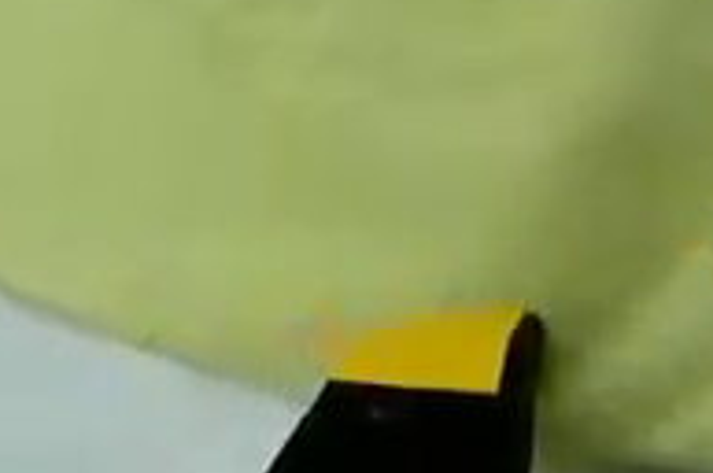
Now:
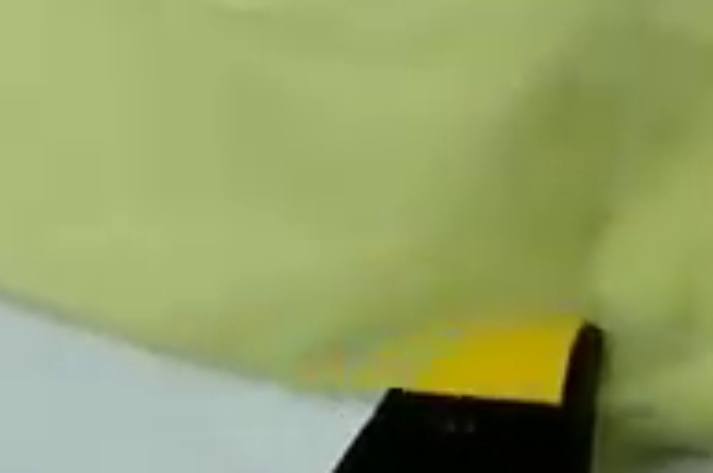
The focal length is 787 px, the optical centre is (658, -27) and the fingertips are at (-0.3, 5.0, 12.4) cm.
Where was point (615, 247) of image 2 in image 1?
[663, 275]
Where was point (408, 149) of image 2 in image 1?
[460, 178]
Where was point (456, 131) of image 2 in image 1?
[508, 162]
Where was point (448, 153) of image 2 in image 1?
[501, 182]
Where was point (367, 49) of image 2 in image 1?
[424, 80]
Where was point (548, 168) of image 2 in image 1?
[600, 200]
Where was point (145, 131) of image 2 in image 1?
[194, 154]
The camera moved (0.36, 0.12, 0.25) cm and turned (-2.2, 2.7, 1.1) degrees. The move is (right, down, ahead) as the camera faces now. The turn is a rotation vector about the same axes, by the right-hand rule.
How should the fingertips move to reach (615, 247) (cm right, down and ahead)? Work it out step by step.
In image 1: (663, 275)
Lens distortion: too large to triangulate
Depth by eye ~ 12.9 cm
Right of the camera ~ -0.7 cm
Down from the camera ~ 4.7 cm
Offset = (right, down, depth) - fingertips = (-0.7, 4.7, 12.9) - (-0.3, 5.0, 12.4) = (-0.4, -0.3, 0.5) cm
Between the fingers? yes
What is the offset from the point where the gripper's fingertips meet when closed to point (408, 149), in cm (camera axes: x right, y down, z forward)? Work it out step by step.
In image 1: (460, 178)
Lens distortion: too large to triangulate
Depth by eye ~ 13.9 cm
Right of the camera ~ -4.7 cm
Down from the camera ~ 3.3 cm
Offset = (right, down, depth) - fingertips = (-4.7, 3.3, 13.9) - (-0.3, 5.0, 12.4) = (-4.4, -1.7, 1.5) cm
Between the fingers? maybe
